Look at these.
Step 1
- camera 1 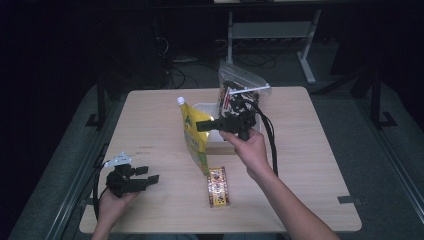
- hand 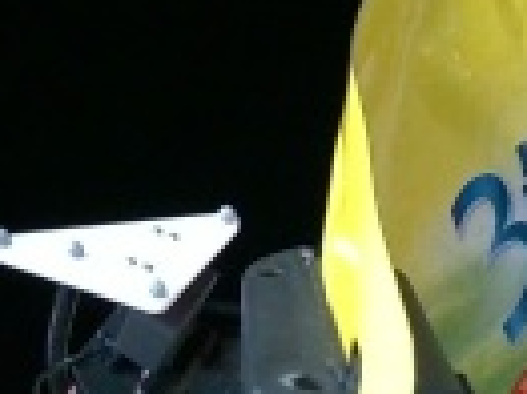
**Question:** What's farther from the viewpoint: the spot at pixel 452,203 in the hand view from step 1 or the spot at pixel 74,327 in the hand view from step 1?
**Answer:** spot at pixel 74,327 in the hand view from step 1

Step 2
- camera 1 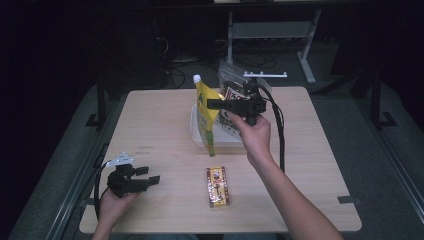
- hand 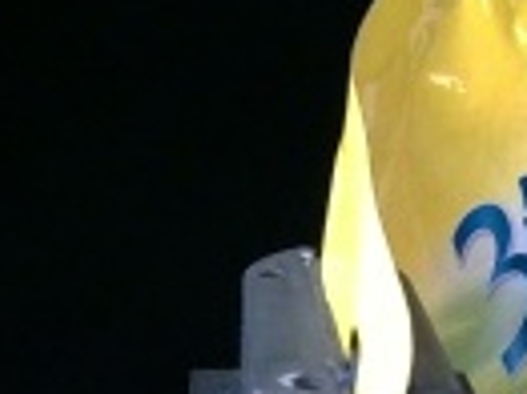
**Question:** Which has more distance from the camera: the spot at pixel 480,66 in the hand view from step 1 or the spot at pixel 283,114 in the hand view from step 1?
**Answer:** spot at pixel 283,114 in the hand view from step 1

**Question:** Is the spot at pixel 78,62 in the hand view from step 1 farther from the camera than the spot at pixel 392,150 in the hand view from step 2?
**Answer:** yes

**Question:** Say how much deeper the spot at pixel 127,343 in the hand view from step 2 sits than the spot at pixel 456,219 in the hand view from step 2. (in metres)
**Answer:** 1.003

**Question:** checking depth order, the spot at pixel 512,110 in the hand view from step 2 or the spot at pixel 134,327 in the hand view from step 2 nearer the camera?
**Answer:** spot at pixel 512,110 in the hand view from step 2

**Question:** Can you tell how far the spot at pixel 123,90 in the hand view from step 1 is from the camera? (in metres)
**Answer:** 1.040

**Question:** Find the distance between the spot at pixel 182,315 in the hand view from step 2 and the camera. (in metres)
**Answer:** 1.158

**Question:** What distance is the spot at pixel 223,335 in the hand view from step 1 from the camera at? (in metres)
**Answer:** 0.362

